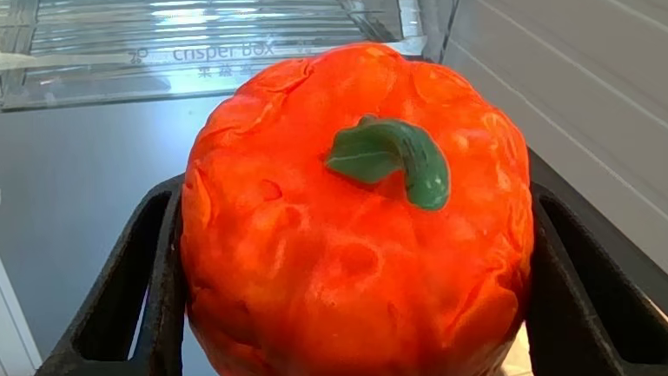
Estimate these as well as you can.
Please determine how far apart point x=114, y=34 and the fridge drawer at x=181, y=9 are. I need it in cm. Tell me briefly.

About 6.7 cm.

Please determine how far apart point x=31, y=16 and point x=92, y=3 are. I need it in cm. Tell me briefly.

About 5.2 cm.

Please determine how far apart point x=57, y=13 and point x=36, y=349 are. I need it in cm. Tell me briefly.

About 76.1 cm.

Please determine how far apart point x=274, y=28 and point x=307, y=9 are. I need it in cm. Tell me briefly.

About 4.1 cm.

